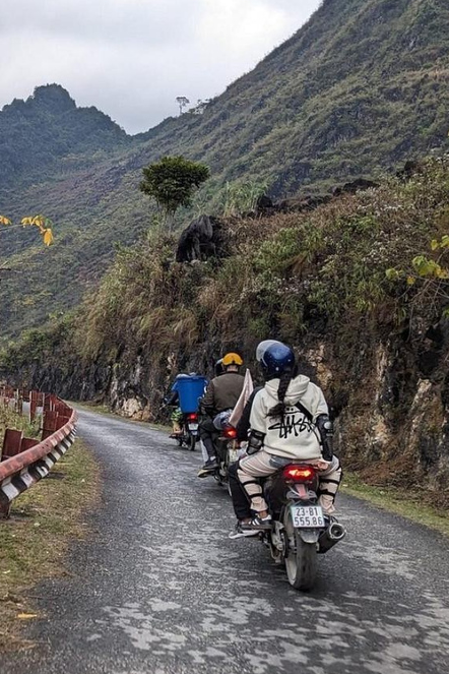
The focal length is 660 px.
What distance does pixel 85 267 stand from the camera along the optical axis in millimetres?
79430

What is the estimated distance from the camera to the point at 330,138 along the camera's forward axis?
6415 cm

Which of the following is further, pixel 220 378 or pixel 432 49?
pixel 432 49

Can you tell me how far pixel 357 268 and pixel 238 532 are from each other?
9093mm

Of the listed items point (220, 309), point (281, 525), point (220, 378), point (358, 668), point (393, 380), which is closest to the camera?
point (358, 668)

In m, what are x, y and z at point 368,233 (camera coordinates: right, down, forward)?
(3.25, -2.34, 15.02)

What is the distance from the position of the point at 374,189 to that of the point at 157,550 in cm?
1339

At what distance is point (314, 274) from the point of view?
16.7m

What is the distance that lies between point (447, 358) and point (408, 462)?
186 cm

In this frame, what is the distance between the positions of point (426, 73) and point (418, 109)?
733 centimetres

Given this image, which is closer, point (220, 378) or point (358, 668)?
point (358, 668)

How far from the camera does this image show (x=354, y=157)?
186 ft

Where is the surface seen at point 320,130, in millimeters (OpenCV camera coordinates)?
(9503, -20386, 66043)

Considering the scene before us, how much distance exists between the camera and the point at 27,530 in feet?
20.8

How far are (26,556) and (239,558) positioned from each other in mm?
1833

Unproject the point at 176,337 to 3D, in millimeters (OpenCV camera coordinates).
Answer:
(-1861, 3, 25543)

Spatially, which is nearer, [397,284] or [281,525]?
[281,525]

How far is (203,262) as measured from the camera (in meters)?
25.9

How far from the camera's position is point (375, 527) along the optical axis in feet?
25.1

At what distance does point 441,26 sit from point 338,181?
30.4 m

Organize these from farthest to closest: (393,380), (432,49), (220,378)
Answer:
(432,49) → (393,380) → (220,378)

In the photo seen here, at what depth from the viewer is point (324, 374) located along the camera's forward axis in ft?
50.0

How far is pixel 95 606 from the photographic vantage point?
434cm
